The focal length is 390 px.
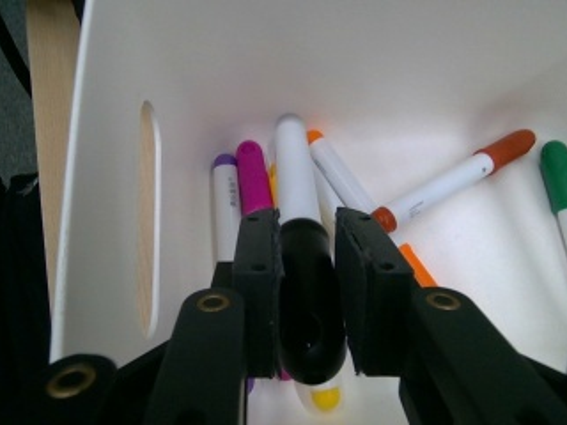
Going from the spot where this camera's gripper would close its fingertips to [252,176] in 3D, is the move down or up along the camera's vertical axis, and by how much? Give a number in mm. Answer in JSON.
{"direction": "up", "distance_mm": 26}

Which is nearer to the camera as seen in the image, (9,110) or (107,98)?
(107,98)

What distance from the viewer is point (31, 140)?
2.930 feet

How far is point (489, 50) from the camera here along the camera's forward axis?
0.193 m

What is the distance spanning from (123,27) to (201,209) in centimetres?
11.2

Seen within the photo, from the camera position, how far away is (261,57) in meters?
0.178

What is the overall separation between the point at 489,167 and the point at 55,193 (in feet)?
0.861

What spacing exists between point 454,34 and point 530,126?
0.340ft

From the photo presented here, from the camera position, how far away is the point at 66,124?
0.247 meters

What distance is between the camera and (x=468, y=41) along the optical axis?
187 millimetres

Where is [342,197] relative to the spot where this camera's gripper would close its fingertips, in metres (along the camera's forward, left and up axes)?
(0.108, -0.028, 0.015)

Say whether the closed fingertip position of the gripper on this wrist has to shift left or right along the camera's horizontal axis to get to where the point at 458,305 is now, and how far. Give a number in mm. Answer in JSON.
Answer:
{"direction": "right", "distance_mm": 24}

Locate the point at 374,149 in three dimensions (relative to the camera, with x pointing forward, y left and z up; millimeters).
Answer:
(245, -57, 40)

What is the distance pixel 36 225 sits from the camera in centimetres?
29.6

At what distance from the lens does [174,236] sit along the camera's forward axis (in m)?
0.162

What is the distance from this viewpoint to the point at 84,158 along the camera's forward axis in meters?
0.088

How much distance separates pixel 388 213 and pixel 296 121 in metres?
0.073

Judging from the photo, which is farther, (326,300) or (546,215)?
(546,215)

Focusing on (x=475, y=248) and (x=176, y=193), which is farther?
(x=475, y=248)

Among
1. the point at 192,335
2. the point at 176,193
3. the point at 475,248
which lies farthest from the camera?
the point at 475,248

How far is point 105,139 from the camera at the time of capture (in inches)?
3.95

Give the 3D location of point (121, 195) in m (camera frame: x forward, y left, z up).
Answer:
(0.108, 0.046, 0.005)

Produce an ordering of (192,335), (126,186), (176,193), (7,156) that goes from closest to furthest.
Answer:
(192,335) < (126,186) < (176,193) < (7,156)

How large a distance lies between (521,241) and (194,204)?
0.632 feet

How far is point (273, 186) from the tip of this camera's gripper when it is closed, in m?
0.108

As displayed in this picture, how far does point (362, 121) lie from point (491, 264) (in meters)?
0.114

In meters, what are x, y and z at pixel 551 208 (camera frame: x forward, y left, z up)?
(0.235, -0.162, 0.003)
